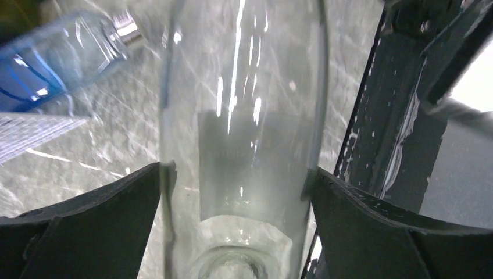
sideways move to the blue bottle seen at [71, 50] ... left by 168 millimeters
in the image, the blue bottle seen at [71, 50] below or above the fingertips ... above
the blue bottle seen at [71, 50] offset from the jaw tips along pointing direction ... 142 millimeters
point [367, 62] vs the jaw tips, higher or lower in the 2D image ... higher
